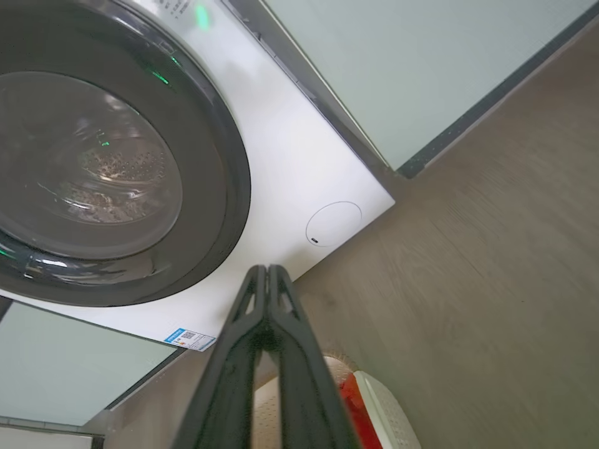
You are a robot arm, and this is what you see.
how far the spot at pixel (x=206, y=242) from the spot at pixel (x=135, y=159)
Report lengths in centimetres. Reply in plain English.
Measured point to point, the spot at pixel (x=206, y=242) and the spot at pixel (x=135, y=159) are 16.4 centimetres apart.
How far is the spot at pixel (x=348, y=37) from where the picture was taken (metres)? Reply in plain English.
From where the picture was taken, the spot at pixel (x=348, y=37) is about 0.410 metres away.
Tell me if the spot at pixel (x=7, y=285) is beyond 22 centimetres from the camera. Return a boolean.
true
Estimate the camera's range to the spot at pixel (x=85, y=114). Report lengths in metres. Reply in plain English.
From the lens, the spot at pixel (x=85, y=114) is about 0.356 metres away.
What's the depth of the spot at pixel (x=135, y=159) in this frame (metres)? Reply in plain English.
Relative to the camera, the spot at pixel (x=135, y=159) sits at a depth of 0.415 metres.
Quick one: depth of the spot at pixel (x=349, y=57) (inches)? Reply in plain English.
Looking through the camera, the spot at pixel (x=349, y=57) is about 16.8 inches away.
